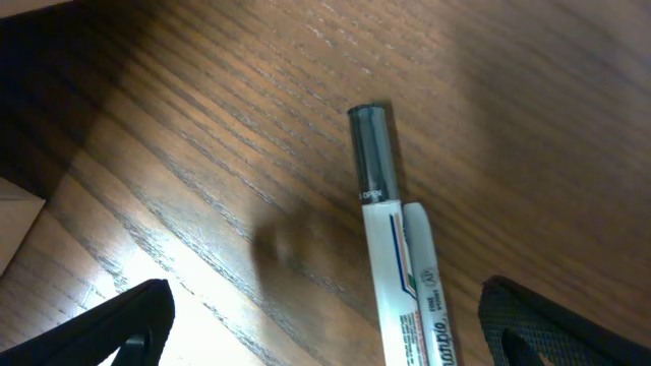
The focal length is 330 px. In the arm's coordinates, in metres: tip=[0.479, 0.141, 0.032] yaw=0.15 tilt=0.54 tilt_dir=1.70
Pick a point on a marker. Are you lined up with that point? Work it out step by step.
Marker: pixel (394, 281)
Going straight down, the gripper lands at: (320, 276)
Error right in the picture ≈ 0.027 m
Error up in the picture ≈ 0.002 m
Picture right, in the arm's axes = (cos(yaw), sin(yaw)) = (cos(0.15), sin(0.15)) = (0.989, 0.149)
Picture up, in the arm's axes = (-sin(yaw), cos(yaw)) = (-0.149, 0.989)
Move = error right * picture right + error up * picture up = 0.027 * (0.989, 0.149) + 0.002 * (-0.149, 0.989) = (0.026, 0.006) m
Target = tip + move = (0.479, 0.141) + (0.026, 0.006) = (0.505, 0.147) m
Length of the move = sqrt(0.026^2 + 0.006^2) = 0.027 m
Lined up (within 0.02 m)? 0.027 >= 0.02, so no
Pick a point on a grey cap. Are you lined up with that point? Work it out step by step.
Grey cap: pixel (371, 142)
Going straight down, the gripper lands at: (320, 276)
Error right in the picture ≈ 0.018 m
Error up in the picture ≈ 0.053 m
Picture right, in the arm's axes = (cos(yaw), sin(yaw)) = (cos(0.15), sin(0.15)) = (0.989, 0.149)
Picture up, in the arm's axes = (-sin(yaw), cos(yaw)) = (-0.149, 0.989)
Move = error right * picture right + error up * picture up = 0.018 * (0.989, 0.149) + 0.053 * (-0.149, 0.989) = (0.010, 0.055) m
Target = tip + move = (0.479, 0.141) + (0.010, 0.055) = (0.489, 0.196) m
Length of the move = sqrt(0.010^2 + 0.055^2) = 0.056 m
Lined up (within 0.02 m)? 0.056 >= 0.02, so no
